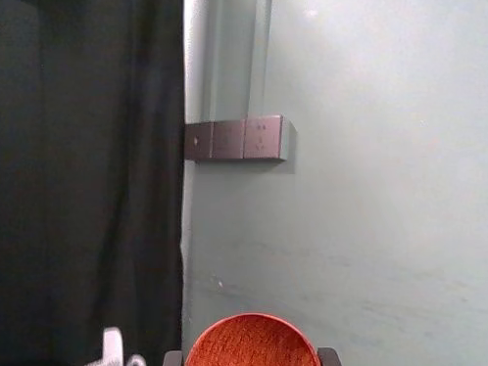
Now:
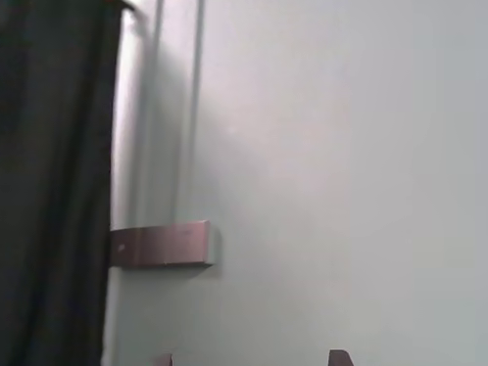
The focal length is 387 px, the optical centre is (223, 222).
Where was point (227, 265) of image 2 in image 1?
[301, 161]
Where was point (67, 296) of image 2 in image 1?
[148, 186]
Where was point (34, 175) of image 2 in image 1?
[110, 69]
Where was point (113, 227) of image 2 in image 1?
[187, 121]
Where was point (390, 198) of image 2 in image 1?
out of view
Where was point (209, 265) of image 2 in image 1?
[282, 161]
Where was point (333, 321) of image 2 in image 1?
[406, 219]
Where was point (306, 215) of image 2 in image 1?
[388, 111]
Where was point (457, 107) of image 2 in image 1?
out of view
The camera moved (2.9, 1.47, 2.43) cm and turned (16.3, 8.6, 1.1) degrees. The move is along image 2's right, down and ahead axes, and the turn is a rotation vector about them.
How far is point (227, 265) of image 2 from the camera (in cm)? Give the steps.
In image 1: (301, 161)
Lens distortion: small
Without the rotation = (301, 161) rotated by (-16.3, -8.6, -1.1) degrees = (241, 271)
Parallax in x = 241 - 227 = 14 px
Pixels from centre = 241 - 223 = 18 px
Depth = (focal length · move right - pixels from centre · move ahead) / parallax = (387 · 2.9 - 18 · 2.43) / 14 = (1122.3 - 43.74) / 14 = 1078.56 / 14 = 77.0 cm
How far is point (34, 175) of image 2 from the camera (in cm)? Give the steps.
In image 1: (110, 69)
Lens distortion: small
Without the rotation = (110, 69) rotated by (-16.3, -8.6, -1.1) degrees = (52, 184)
Parallax in x = 52 - 34 = 18 px
Pixels from centre = 52 - 223 = -171 px
Depth = (focal length · move right - pixels from centre · move ahead) / parallax = (387 · 2.9 - (-171) · 2.43) / 18 = (1122.3 - (-415.53)) / 18 = 1537.83 / 18 = 85.4 cm
